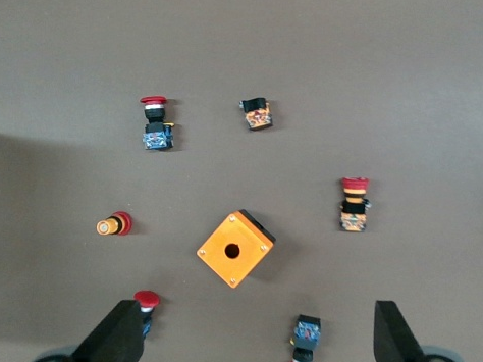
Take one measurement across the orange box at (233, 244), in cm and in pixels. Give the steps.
Physical size: about 7.1 cm
Opposite edges: (217, 229), (255, 264)
Size in pixels = sqrt((255 - 217)^2 + (264 - 229)^2) = 52 px
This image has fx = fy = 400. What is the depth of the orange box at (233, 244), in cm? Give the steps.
Distance from the camera = focal length * physical size / size in pixels = 400 * 7.1 / 52 = 54.6 cm
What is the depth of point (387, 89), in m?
0.570
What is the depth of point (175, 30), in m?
0.607
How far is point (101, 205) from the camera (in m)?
0.634
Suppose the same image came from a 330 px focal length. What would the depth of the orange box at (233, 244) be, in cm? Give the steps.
Distance from the camera = focal length * physical size / size in pixels = 330 * 7.1 / 52 = 45.1 cm
